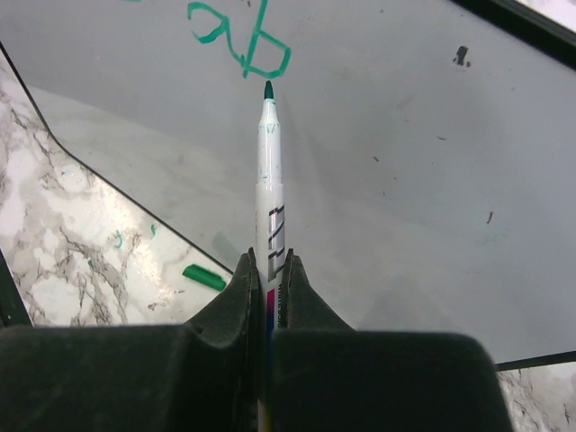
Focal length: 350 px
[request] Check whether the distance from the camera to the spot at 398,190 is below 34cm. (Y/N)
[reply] Y.
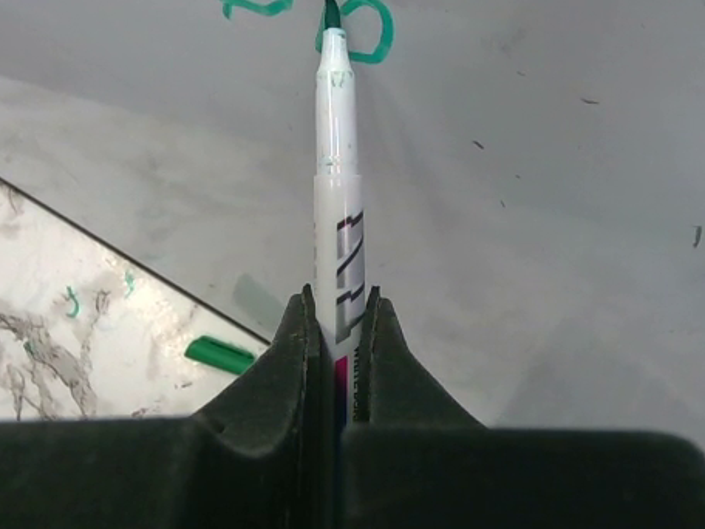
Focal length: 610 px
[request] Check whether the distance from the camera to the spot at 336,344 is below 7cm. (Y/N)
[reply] N.
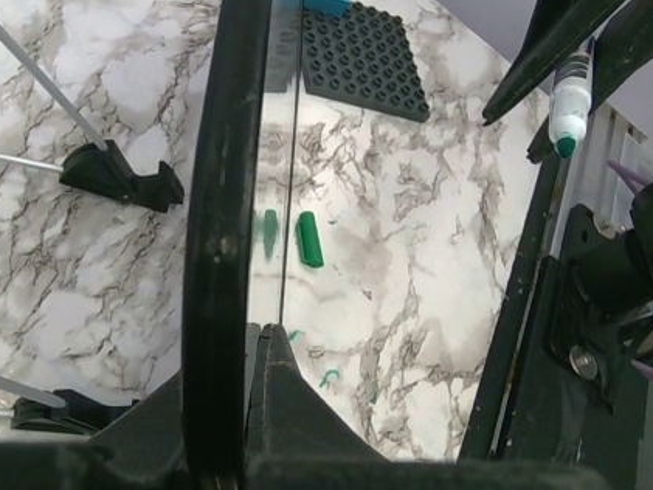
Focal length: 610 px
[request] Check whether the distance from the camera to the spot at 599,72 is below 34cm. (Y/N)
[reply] Y.
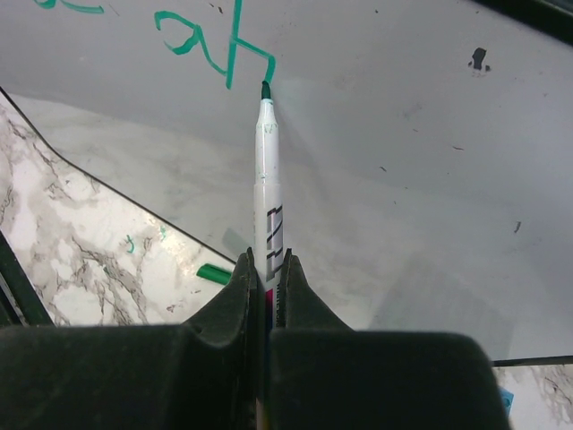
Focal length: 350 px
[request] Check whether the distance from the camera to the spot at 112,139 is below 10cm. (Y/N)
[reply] N.
